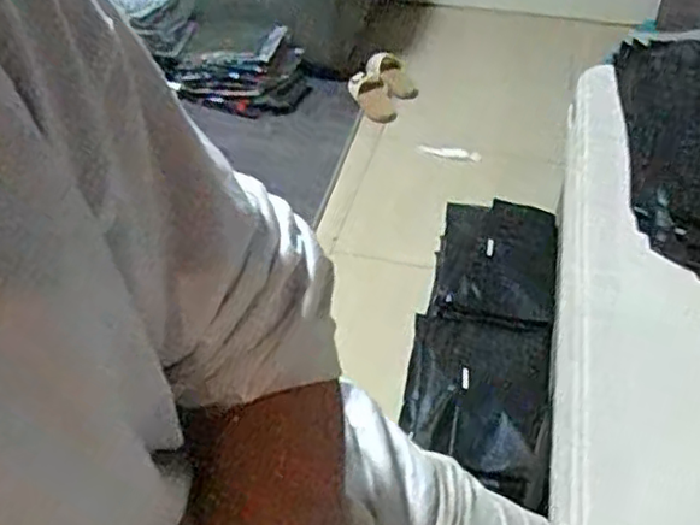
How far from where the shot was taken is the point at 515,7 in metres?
2.607

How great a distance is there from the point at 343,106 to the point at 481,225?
35.99 inches

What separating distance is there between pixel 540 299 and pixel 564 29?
4.705 ft

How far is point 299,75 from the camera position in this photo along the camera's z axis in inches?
91.05

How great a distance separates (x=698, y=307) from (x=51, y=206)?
0.421 m

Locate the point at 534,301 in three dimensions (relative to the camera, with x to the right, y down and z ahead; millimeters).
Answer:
(306, 65, 1274)

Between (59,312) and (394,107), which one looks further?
(394,107)

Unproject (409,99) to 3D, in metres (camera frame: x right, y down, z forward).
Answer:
(0.165, -0.454, 2.157)

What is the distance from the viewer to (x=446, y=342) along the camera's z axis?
125.8 cm

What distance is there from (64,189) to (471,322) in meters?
1.099

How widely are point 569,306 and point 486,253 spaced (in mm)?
875

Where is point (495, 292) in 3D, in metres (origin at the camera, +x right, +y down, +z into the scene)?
(0.249, 0.050, 1.318)

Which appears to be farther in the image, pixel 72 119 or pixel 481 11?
pixel 481 11

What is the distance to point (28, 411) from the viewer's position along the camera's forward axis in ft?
0.724

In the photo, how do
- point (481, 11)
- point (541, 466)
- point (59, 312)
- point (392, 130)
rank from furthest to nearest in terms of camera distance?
point (481, 11) → point (392, 130) → point (541, 466) → point (59, 312)

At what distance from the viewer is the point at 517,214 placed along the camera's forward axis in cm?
141.8

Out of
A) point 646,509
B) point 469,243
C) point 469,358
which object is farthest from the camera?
point 469,243

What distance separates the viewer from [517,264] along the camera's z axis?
1.344 meters

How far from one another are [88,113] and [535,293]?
111.9 cm

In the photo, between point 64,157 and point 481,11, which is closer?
point 64,157

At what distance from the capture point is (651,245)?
1.773 feet

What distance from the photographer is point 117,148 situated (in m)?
0.260

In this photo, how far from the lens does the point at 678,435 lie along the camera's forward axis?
48.7 cm
